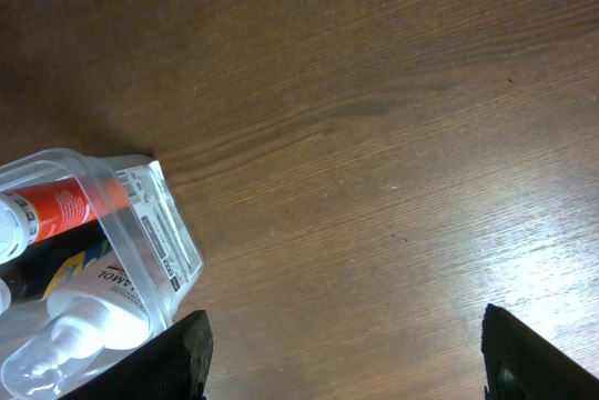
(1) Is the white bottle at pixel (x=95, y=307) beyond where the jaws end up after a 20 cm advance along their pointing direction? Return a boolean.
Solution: false
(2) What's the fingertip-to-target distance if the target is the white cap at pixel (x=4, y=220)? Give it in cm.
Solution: 16
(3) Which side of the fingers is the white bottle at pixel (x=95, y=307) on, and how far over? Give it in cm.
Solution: left 14
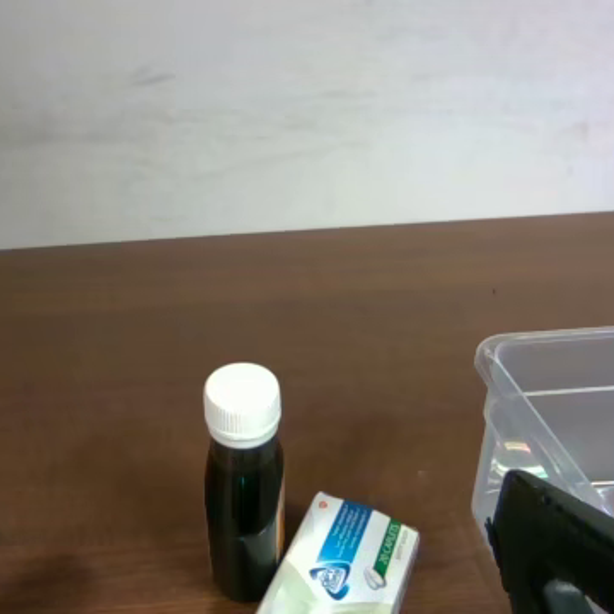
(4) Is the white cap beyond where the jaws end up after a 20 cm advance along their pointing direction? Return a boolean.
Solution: false
